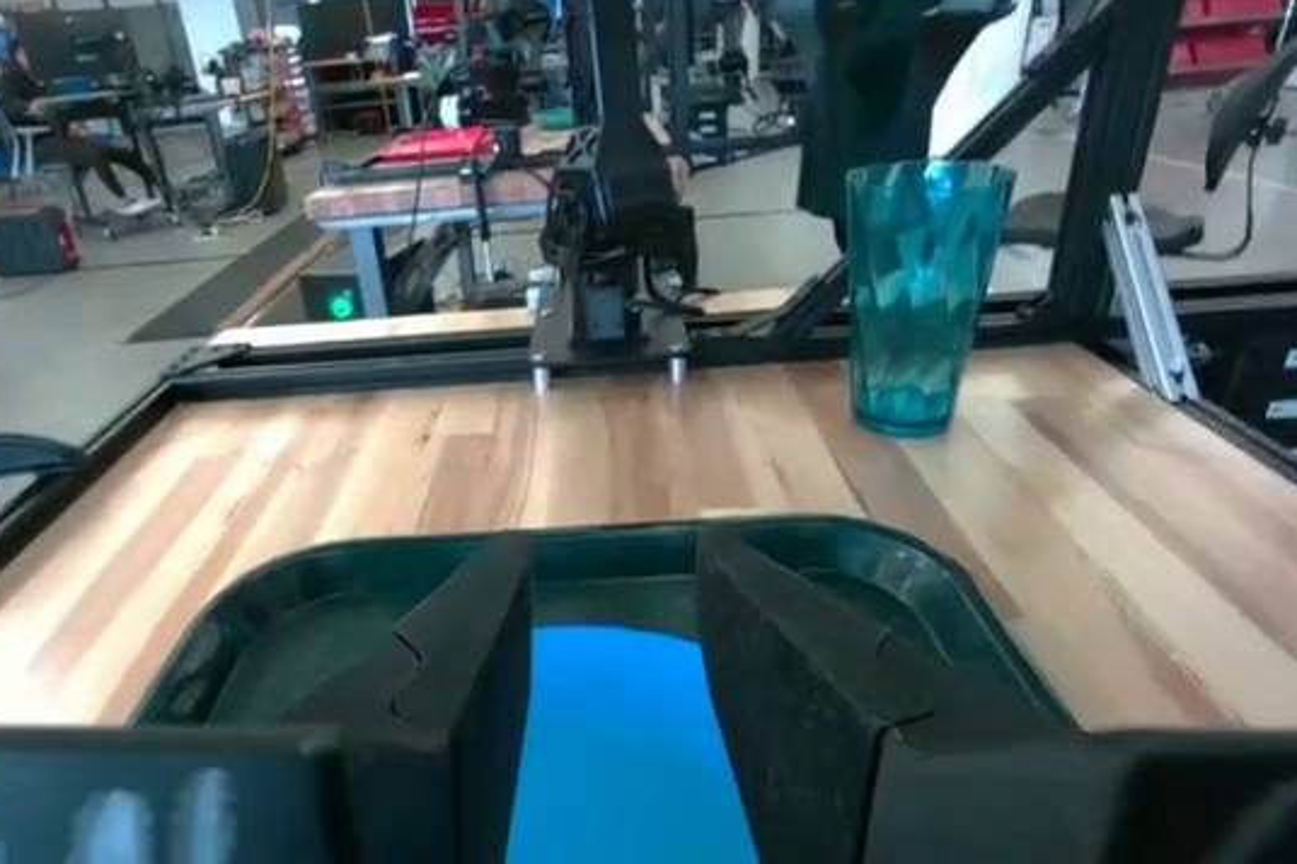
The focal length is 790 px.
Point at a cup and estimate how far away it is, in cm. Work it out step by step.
Position in the image: (925, 206)
Edge pixels: (931, 160), (931, 434)
Span in pixels = 434 - 160 = 274 px
True span ~ 16.8 cm
Depth = focal length * true span / span in pixels = 790 * 16.8 / 274 = 48.4 cm
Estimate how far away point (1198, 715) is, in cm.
29.4
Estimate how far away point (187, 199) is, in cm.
503.3
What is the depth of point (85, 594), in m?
0.431
